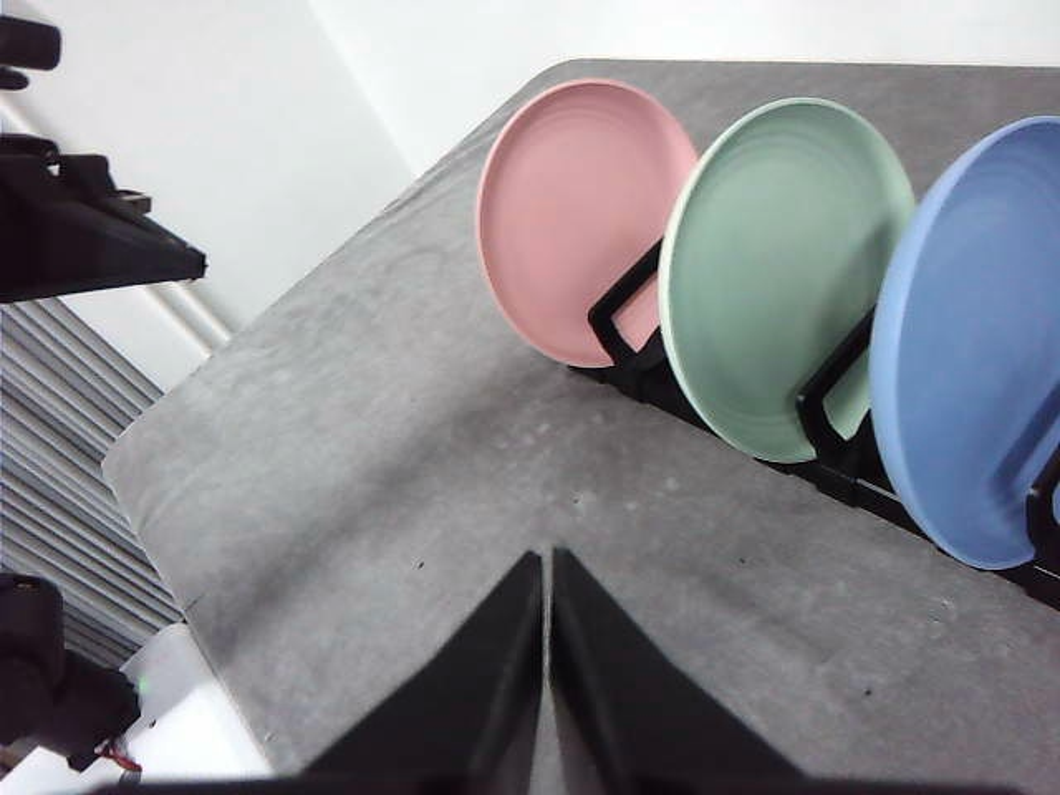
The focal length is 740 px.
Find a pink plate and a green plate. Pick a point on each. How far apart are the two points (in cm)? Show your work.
Pink plate: at (587, 169), depth ≈ 54.9 cm
Green plate: at (792, 207), depth ≈ 43.1 cm
Offset across the image ≈ 12.5 cm
Depth offset = 54.9 - 43.1 = 11.8 cm
Straight-line distance = sqrt(offset across the image^2 + depth offset^2) = sqrt(12.5^2 + 11.8^2) = 17.2 cm
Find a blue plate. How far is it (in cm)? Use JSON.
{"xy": [966, 330], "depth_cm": 34.9}
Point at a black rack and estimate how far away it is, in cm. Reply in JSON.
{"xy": [848, 472], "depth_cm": 42.4}
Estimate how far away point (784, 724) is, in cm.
37.2
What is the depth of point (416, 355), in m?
0.72
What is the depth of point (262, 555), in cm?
61.7
